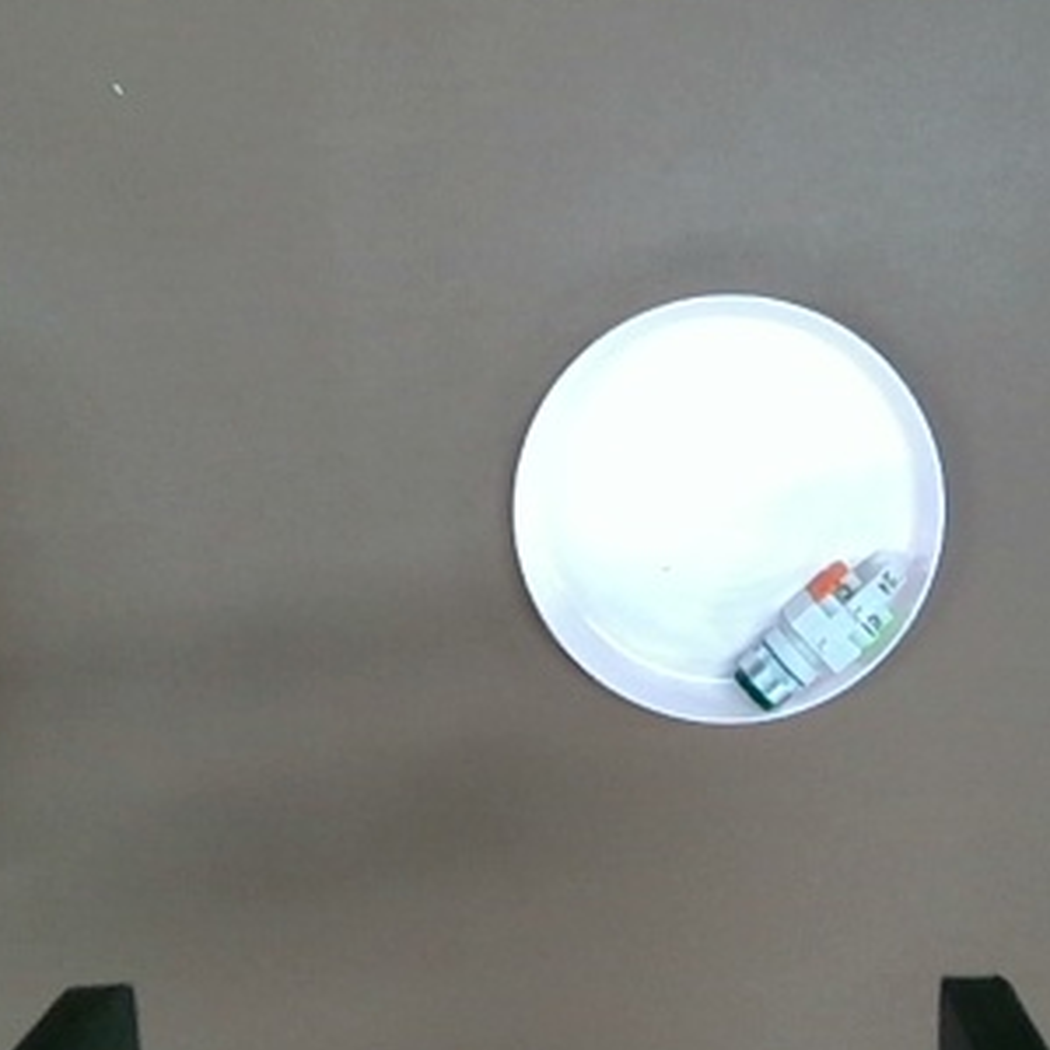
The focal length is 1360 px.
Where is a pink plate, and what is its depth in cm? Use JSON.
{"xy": [729, 502], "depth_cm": 59.3}
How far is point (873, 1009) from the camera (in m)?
0.622
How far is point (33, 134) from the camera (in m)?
0.581
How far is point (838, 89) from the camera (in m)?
0.576
